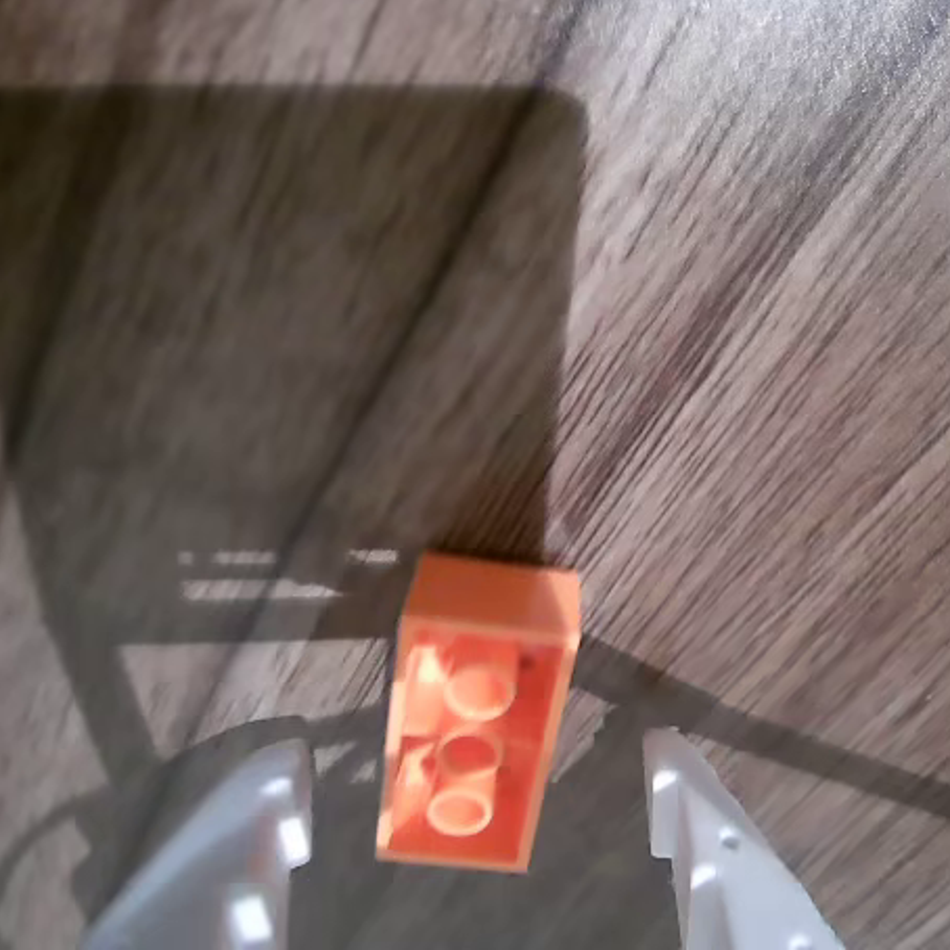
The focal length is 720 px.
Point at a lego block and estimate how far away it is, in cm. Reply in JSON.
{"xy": [473, 714], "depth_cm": 6.9}
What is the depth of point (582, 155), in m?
0.059
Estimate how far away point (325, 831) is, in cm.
9.2
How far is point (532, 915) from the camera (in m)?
0.100
